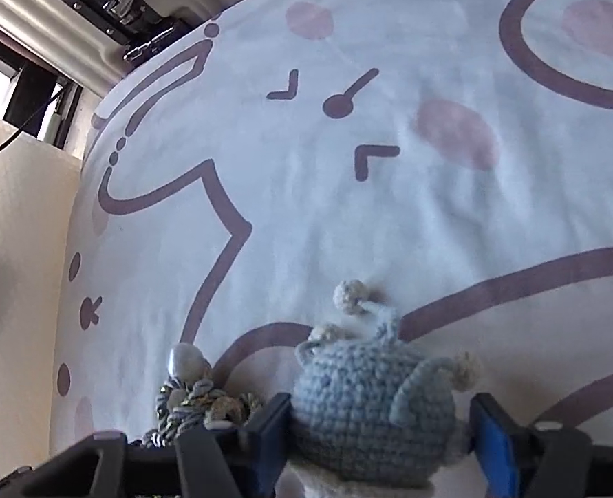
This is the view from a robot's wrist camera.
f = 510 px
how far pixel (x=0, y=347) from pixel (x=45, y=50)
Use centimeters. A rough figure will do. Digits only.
27

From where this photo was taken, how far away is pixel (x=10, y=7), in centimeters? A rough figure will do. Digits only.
36

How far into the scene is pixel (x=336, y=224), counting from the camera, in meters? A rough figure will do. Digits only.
0.24

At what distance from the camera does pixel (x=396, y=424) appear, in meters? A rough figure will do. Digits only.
0.11

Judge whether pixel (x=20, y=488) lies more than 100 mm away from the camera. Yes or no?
No.

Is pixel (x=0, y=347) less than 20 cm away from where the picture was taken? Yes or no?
No.

